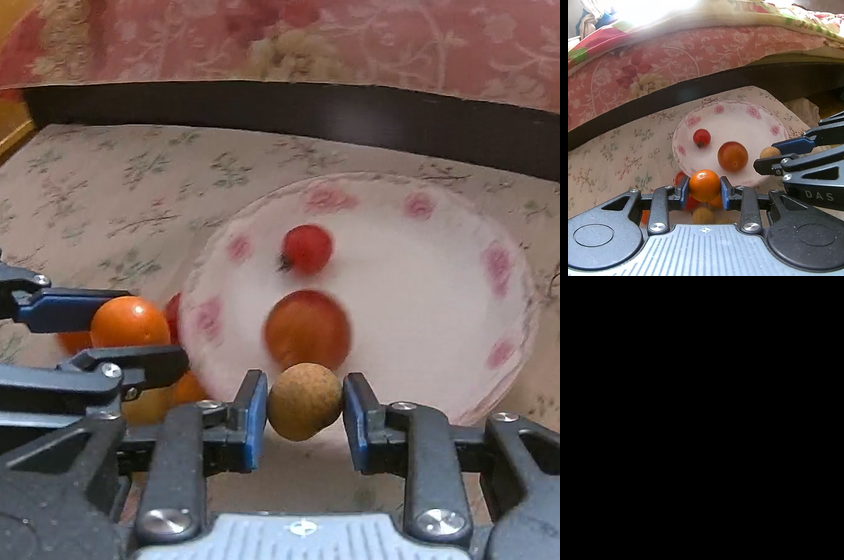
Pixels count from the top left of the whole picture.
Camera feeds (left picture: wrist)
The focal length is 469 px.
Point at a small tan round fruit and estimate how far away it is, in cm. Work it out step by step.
Pixel: (303, 402)
Endpoints: (284, 371), (322, 429)
Size in the image = sqrt((322 - 284)**2 + (429 - 371)**2) = 69 px
Actual size ~ 2.2 cm
Depth = focal length * actual size / size in the image = 469 * 2.2 / 69 = 15.0 cm
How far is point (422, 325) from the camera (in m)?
0.245
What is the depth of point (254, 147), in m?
0.388
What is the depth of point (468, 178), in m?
0.334
